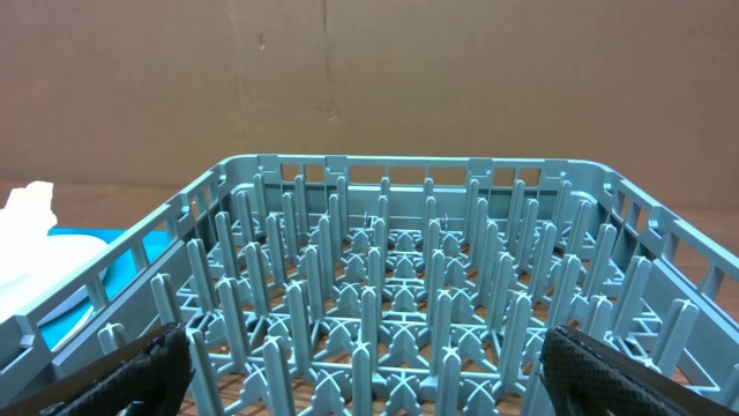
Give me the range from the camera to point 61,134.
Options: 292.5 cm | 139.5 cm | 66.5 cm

66.5 cm

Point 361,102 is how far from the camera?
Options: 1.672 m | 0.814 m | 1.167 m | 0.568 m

0.568 m

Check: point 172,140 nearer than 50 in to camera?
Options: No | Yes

Yes

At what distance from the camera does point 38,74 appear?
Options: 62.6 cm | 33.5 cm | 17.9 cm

62.6 cm

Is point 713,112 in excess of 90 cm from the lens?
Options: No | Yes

No

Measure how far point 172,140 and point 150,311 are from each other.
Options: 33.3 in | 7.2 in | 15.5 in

15.5 in

